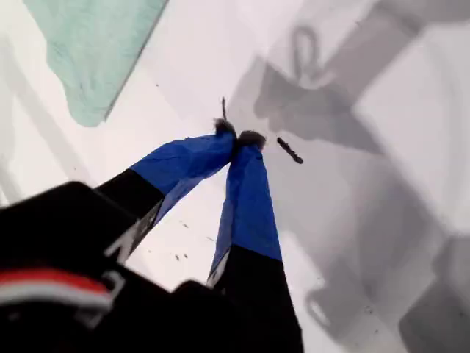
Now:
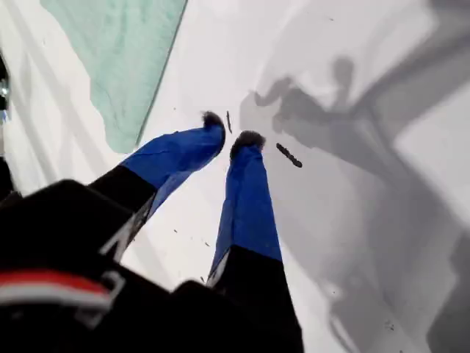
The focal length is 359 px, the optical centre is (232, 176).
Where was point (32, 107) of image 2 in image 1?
out of view
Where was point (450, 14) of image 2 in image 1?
out of view
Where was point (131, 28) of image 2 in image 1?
out of view
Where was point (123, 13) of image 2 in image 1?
out of view
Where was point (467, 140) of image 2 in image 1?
out of view
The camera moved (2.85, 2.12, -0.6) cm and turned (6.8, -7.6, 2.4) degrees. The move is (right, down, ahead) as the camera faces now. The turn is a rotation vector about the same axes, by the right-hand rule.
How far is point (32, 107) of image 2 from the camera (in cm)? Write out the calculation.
Match in image 1: out of view, so can't triangulate
Depth: about 46.2 cm
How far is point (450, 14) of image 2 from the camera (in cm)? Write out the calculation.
Match in image 1: out of view, so can't triangulate
Depth: about 11.9 cm
